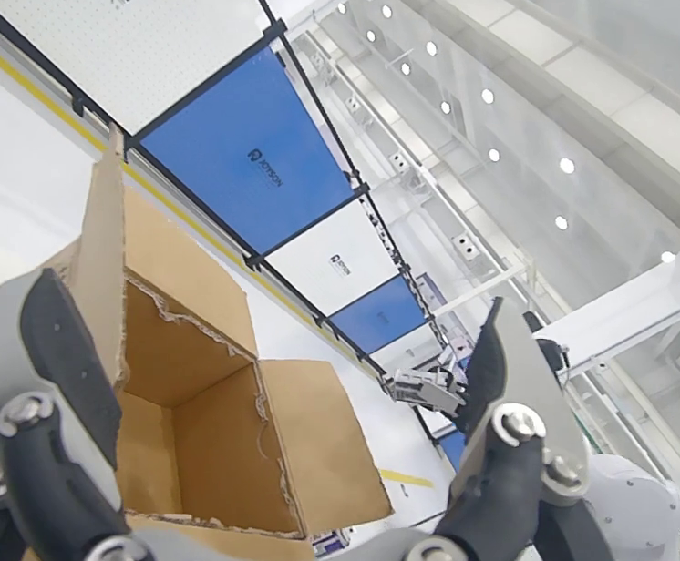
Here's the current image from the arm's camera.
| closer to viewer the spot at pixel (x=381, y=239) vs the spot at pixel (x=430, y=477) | the spot at pixel (x=381, y=239) |
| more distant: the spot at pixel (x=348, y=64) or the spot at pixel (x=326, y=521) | the spot at pixel (x=348, y=64) |
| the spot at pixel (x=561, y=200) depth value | 658cm |
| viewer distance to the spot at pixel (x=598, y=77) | 538cm |
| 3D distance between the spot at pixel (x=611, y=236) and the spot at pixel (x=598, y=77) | 197cm |
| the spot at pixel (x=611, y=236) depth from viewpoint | 603cm |
